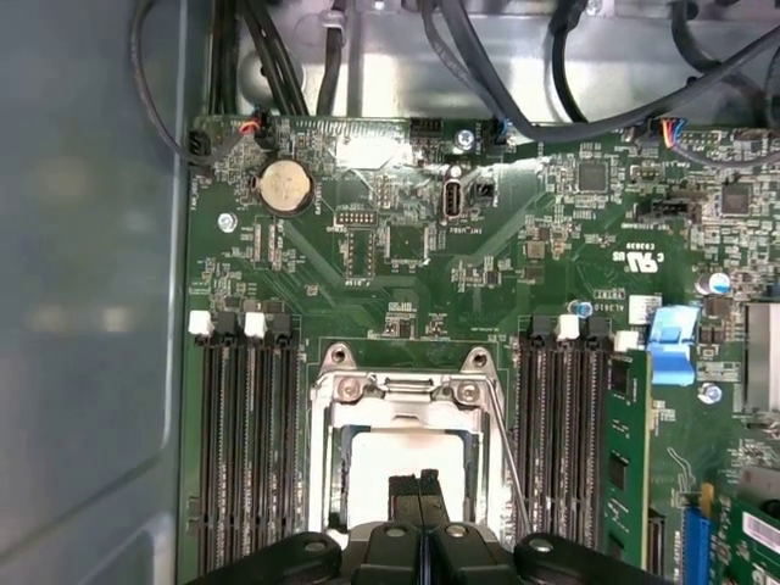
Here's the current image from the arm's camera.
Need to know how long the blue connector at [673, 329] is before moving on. around 1.2 inches
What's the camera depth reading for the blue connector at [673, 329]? around 7.3 inches
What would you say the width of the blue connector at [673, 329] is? around 0.7 inches
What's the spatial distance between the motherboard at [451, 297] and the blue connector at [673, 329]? around 3.4 inches
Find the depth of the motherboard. around 7.6 inches
